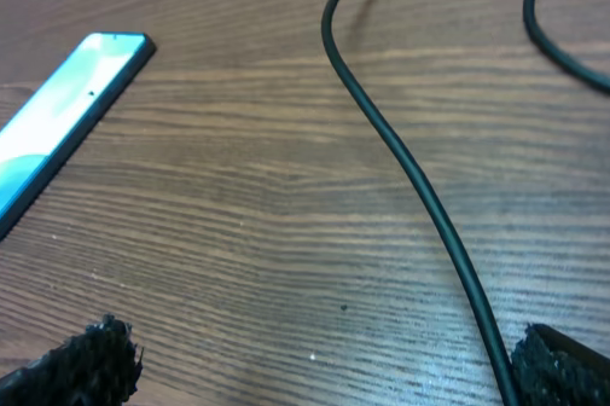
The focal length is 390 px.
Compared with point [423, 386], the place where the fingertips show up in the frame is higher.
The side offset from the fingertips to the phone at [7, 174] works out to 19.3 cm left.
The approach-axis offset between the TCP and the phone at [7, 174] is 14.1 cm.
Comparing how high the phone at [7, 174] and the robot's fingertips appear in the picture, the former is higher.
